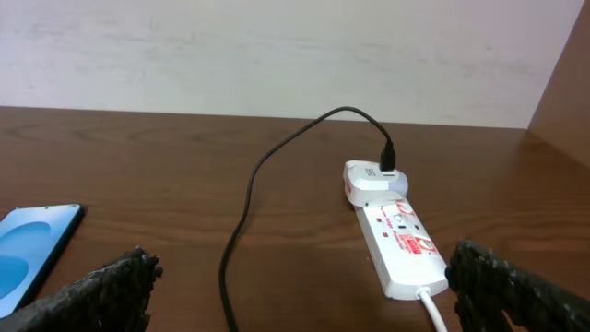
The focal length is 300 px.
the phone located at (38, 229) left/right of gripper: Left.
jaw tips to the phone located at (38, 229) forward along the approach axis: 180 mm.
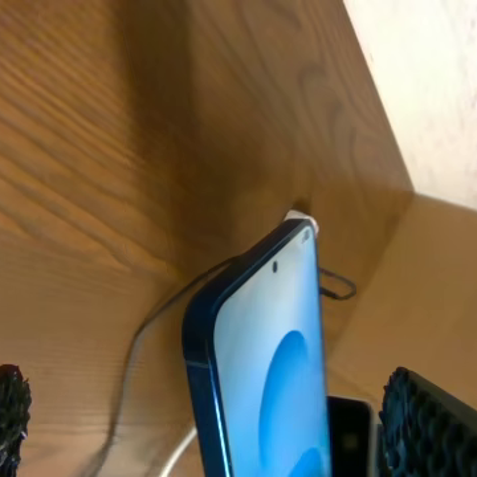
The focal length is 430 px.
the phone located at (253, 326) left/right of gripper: Right.
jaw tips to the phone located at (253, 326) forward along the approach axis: 15 mm.
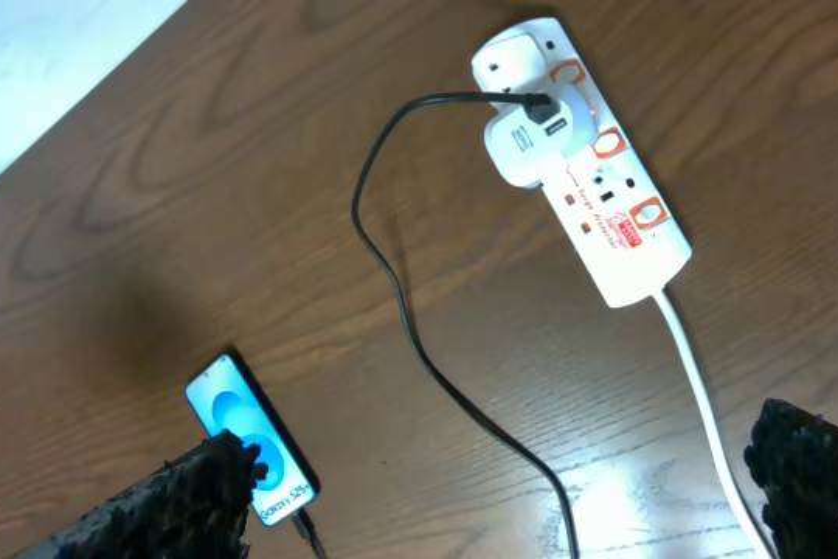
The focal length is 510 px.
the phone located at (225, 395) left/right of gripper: Left.
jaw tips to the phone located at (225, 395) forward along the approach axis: 306 mm.
